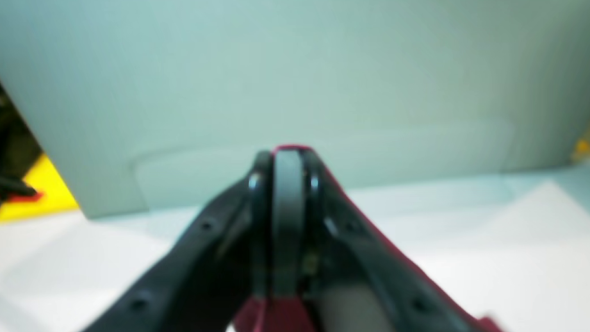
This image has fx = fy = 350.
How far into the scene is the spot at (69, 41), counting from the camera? 14.4 inches
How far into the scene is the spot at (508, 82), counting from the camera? 17.6 inches
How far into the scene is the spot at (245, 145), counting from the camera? 18.5 inches
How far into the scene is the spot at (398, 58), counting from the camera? 16.2 inches
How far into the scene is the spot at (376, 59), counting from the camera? 16.2 inches
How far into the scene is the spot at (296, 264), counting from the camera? 3.9 inches
